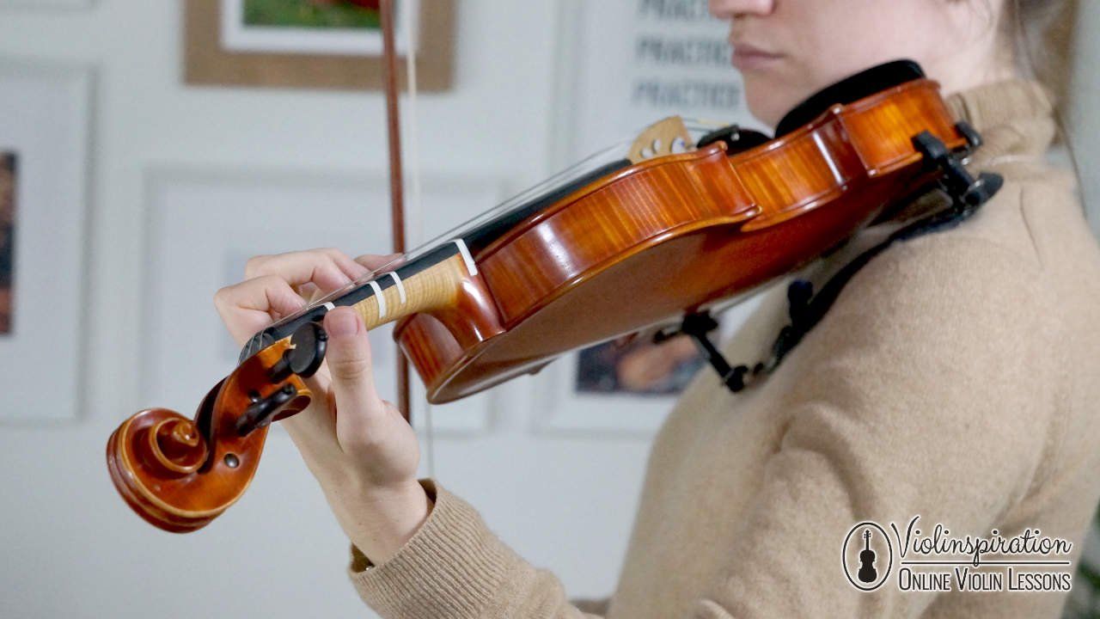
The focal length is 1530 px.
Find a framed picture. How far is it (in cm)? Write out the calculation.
Position in the image: (271, 223)
Edges: (146, 280), (496, 200)
Span in pixels = sqrt((496 - 146)**2 + (280 - 200)**2) = 359 px
True span ~ 34.7 cm
Depth = focal length * true span / span in pixels = 1530 * 34.7 / 359 = 147.9 cm
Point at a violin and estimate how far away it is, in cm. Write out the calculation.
Position in the image: (569, 272)
Edges: (113, 470), (945, 107)
Span in pixels = sqrt((945 - 113)**2 + (470 - 107)**2) = 908 px
True span ~ 45.8 cm
Depth = focal length * true span / span in pixels = 1530 * 45.8 / 908 = 77.2 cm
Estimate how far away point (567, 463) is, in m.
1.583
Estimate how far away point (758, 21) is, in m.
0.872
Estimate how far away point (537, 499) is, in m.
1.578
